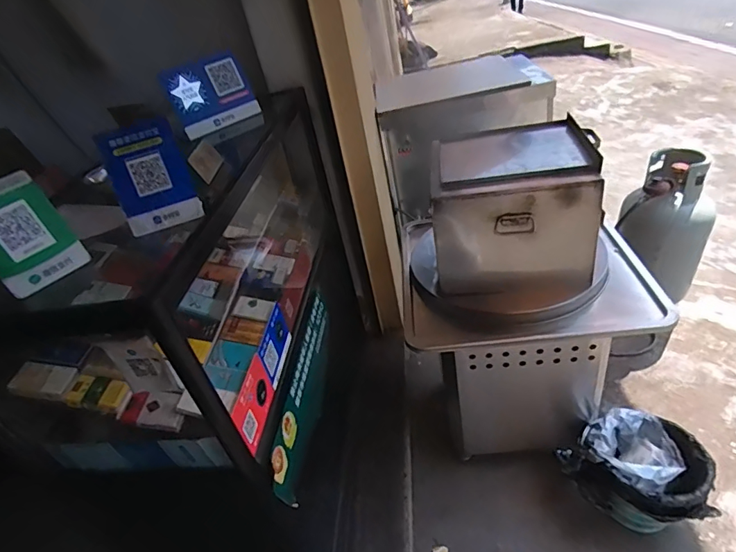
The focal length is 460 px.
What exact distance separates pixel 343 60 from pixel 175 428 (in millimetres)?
1083

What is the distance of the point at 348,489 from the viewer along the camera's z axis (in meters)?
1.401

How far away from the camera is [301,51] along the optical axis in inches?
53.50

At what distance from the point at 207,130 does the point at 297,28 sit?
428mm

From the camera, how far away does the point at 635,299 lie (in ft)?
3.674

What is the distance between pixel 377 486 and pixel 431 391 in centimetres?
54.9

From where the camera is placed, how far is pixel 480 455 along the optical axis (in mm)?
1566

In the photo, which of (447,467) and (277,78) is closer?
(277,78)

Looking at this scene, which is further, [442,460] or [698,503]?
[442,460]

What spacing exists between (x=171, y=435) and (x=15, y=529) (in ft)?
3.348

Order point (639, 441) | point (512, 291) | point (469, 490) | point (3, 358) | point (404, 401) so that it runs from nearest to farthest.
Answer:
1. point (3, 358)
2. point (512, 291)
3. point (639, 441)
4. point (469, 490)
5. point (404, 401)

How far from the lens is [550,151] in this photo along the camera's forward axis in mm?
1174

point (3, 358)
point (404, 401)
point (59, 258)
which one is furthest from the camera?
point (404, 401)

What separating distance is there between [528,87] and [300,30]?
930 millimetres

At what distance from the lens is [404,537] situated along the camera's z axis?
4.140ft

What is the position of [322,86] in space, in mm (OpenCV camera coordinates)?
(-138, -569, 1369)

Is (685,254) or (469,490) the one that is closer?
(469,490)

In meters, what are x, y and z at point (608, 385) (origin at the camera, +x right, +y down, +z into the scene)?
(0.895, 0.411, 1.747)

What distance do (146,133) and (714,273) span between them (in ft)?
8.285

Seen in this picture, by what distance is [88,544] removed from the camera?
149.4cm

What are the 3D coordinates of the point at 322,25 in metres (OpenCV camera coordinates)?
(-0.127, -0.689, 1.254)

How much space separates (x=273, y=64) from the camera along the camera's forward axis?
53.84 inches

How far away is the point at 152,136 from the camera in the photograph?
0.741m
